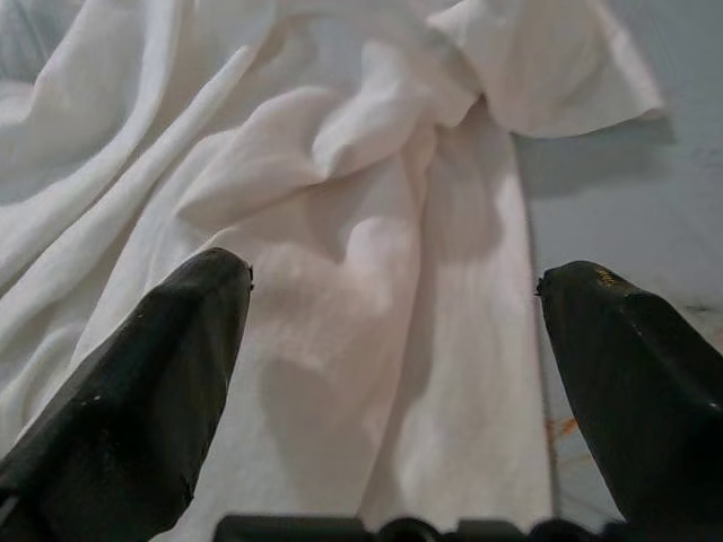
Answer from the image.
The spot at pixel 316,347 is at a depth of 0.129 m.
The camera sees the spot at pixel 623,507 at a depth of 0.079 m.
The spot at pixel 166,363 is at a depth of 0.065 m.
